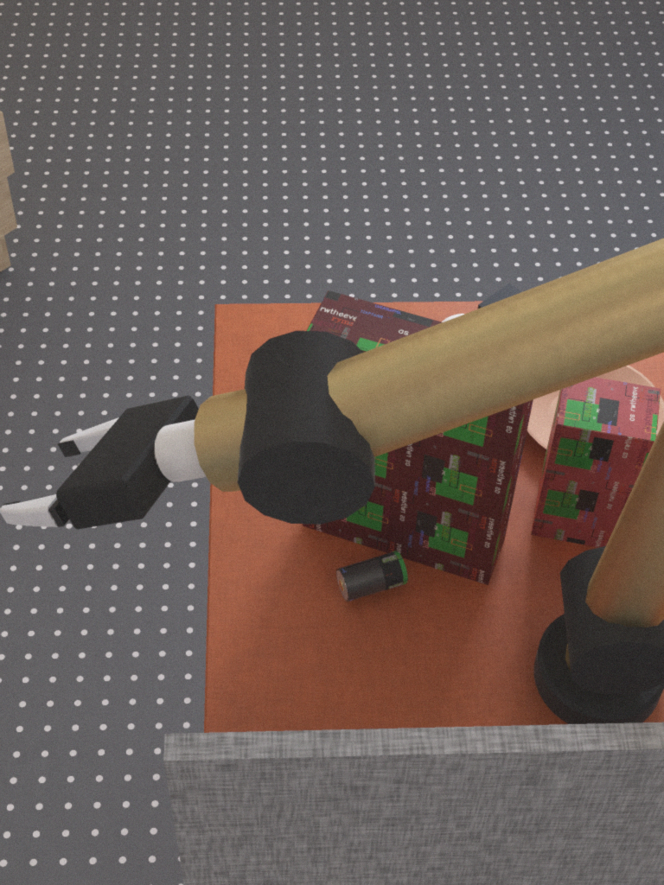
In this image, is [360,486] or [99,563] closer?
[360,486]

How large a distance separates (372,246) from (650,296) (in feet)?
6.857

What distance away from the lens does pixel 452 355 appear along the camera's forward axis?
2.815 ft

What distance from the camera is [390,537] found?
1.316 metres

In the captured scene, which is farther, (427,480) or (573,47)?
(573,47)

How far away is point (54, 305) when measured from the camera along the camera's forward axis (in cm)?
275.8

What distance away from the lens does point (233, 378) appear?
4.858 ft

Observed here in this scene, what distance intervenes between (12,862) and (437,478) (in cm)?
114.5

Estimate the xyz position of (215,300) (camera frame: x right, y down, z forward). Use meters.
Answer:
(-0.237, -0.290, 2.778)

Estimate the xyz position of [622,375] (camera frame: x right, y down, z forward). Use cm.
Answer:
(31.5, -7.2, 147.3)

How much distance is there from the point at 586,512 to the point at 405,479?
0.195 metres

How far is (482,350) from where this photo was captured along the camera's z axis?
85.3 centimetres

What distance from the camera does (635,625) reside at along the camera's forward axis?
1.120 meters

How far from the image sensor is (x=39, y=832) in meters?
2.052

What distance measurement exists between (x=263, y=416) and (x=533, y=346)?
0.580 feet

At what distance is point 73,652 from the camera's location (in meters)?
2.250

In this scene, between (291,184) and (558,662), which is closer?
(558,662)

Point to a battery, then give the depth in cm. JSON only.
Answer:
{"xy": [372, 576], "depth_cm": 128.5}
